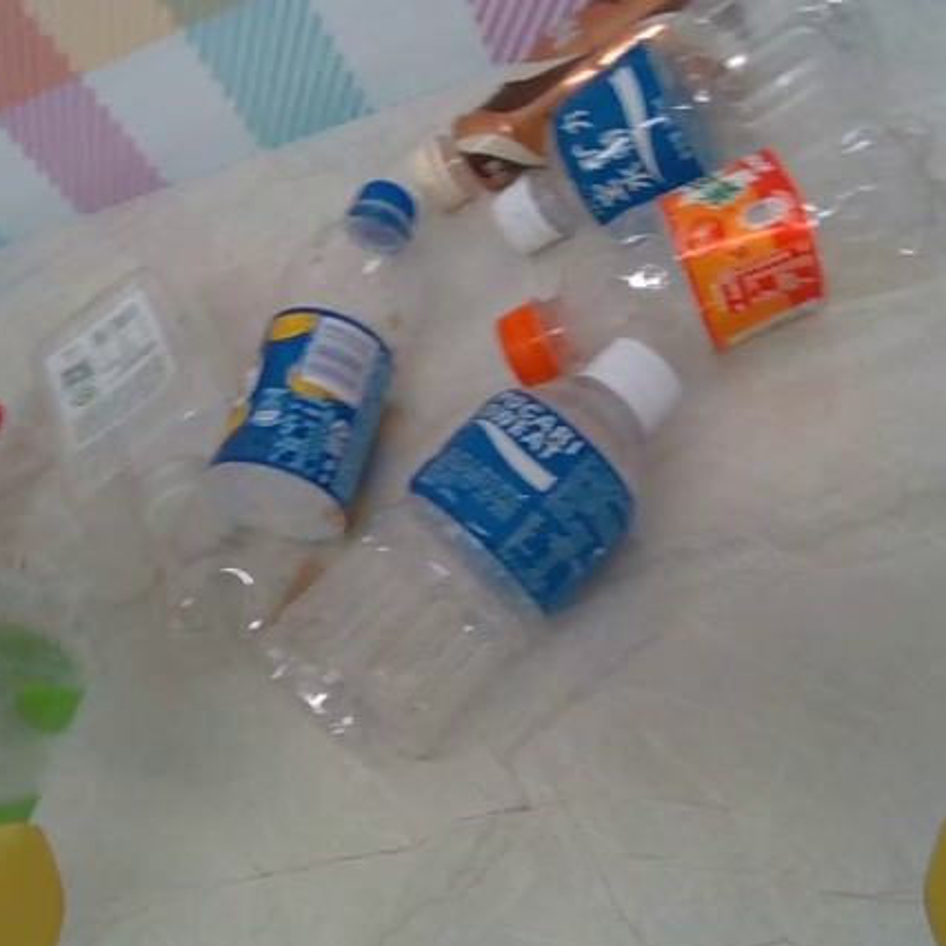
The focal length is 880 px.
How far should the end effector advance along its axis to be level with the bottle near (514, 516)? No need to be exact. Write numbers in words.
Seven inches

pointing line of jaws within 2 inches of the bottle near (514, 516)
Yes

